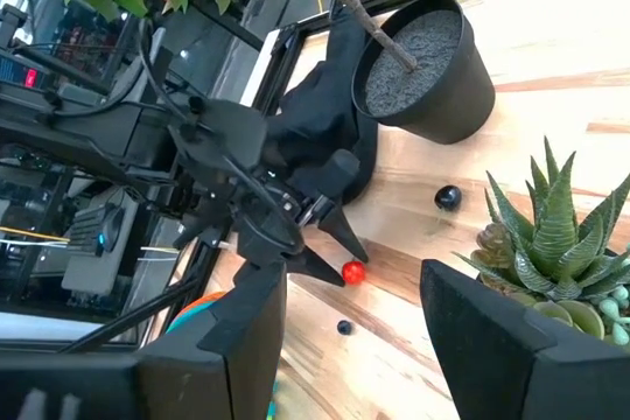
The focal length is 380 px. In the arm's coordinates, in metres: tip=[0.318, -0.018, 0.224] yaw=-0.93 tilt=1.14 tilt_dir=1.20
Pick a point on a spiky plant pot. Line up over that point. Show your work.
Spiky plant pot: at (539, 258)
Spot straight below the gripper: (612, 357)
Error right in the picture ≈ 0.004 m
Error up in the picture ≈ 0.042 m
Picture right, in the arm's axes = (cos(yaw), sin(yaw)) = (cos(-0.93), sin(-0.93)) = (0.598, -0.802)
Picture up, in the arm's axes = (-sin(yaw), cos(yaw)) = (0.802, 0.598)
Move = error right × picture right + error up × picture up = 0.004 × (0.598, -0.802) + 0.042 × (0.802, 0.598) = (0.036, 0.022) m
New position = tip + move = (0.318, -0.018) + (0.036, 0.022) = (0.354, 0.004) m
Distance to move = √(0.036² + 0.022²) = 0.042 m
Lined up to begin with (within 0.02 m)? 0.042 ≥ 0.02, so no
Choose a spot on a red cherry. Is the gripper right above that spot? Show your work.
Red cherry: at (352, 272)
Spot straight below the gripper: (612, 357)
Error right in the picture ≈ -0.201 m
Error up in the picture ≈ 0.106 m
Picture right, in the arm's axes = (cos(yaw), sin(yaw)) = (cos(-0.93), sin(-0.93)) = (0.598, -0.802)
Picture up, in the arm's axes = (-sin(yaw), cos(yaw)) = (0.802, 0.598)
Move = error right × picture right + error up × picture up = -0.201 × (0.598, -0.802) + 0.106 × (0.802, 0.598) = (-0.035, 0.225) m
New position = tip + move = (0.318, -0.018) + (-0.035, 0.225) = (0.283, 0.207) m
Distance to move = √((-0.035)² + 0.225²) = 0.228 m
Lined up (within 0.02 m)? 0.228 ≥ 0.02, so no
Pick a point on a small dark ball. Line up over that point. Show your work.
Small dark ball: at (448, 197)
Spot straight below the gripper: (612, 357)
Error right in the picture ≈ -0.079 m
Error up in the picture ≈ 0.147 m
Picture right, in the arm's axes = (cos(yaw), sin(yaw)) = (cos(-0.93), sin(-0.93)) = (0.598, -0.802)
Picture up, in the arm's axes = (-sin(yaw), cos(yaw)) = (0.802, 0.598)
Move = error right × picture right + error up × picture up = -0.079 × (0.598, -0.802) + 0.147 × (0.802, 0.598) = (0.071, 0.151) m
New position = tip + move = (0.318, -0.018) + (0.071, 0.151) = (0.389, 0.133) m
Distance to move = √(0.071² + 0.151²) = 0.167 m
Lined up to begin with (within 0.02 m)? 0.167 ≥ 0.02, so no
